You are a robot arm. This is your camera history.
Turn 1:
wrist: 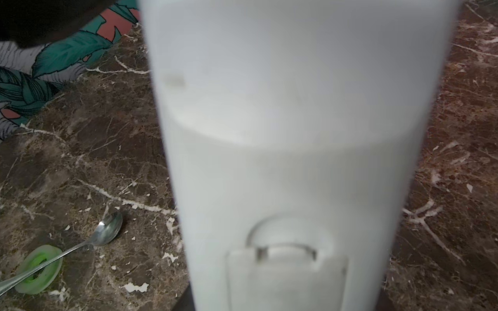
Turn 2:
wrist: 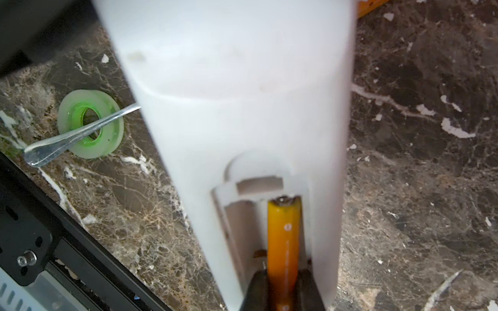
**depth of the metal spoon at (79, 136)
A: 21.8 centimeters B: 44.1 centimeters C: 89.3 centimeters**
A

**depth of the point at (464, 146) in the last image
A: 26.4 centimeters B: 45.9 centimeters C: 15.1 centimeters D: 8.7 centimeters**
C

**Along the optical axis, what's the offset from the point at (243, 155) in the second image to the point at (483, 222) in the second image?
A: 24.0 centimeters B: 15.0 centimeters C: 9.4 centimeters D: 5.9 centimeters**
C

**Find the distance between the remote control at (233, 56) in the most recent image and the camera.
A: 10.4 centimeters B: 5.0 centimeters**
B

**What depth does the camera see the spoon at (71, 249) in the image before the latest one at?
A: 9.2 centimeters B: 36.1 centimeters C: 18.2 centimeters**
B

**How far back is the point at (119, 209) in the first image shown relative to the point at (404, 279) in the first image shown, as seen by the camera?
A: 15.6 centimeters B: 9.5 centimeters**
A

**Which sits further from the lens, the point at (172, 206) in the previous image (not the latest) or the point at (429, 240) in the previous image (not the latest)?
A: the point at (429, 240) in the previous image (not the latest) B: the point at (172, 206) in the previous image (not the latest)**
B

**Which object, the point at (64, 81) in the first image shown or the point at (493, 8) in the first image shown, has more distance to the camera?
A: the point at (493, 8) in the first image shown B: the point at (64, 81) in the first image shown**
B

